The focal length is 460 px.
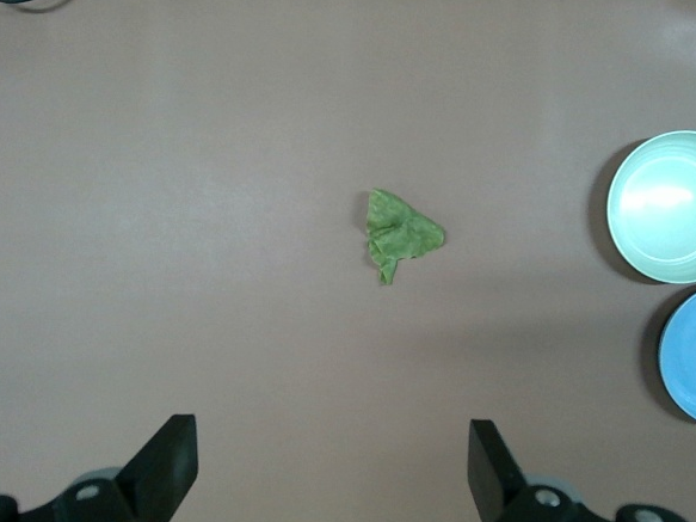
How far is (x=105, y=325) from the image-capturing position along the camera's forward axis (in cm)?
63.2

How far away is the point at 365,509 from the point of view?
0.633m

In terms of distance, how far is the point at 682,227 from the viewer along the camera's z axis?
0.601 m

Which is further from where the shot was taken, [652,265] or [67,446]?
[67,446]

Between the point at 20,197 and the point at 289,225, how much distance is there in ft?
1.183

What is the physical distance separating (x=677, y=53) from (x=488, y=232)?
347 millimetres

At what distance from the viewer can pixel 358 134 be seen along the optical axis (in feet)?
2.019

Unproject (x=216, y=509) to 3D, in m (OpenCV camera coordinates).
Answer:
(-0.182, 0.344, 0.638)

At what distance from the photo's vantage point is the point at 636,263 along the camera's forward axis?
1.958 feet

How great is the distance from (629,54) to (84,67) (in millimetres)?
725

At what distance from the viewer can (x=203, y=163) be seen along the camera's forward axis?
62.1 centimetres

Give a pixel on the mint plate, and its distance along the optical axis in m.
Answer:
(673, 204), 0.600 m

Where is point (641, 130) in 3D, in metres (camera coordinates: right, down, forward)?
(0.395, -0.175, 0.606)

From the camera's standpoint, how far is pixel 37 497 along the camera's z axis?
0.642 m

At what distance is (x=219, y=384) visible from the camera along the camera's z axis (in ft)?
2.071

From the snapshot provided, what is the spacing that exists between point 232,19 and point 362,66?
7.15 inches
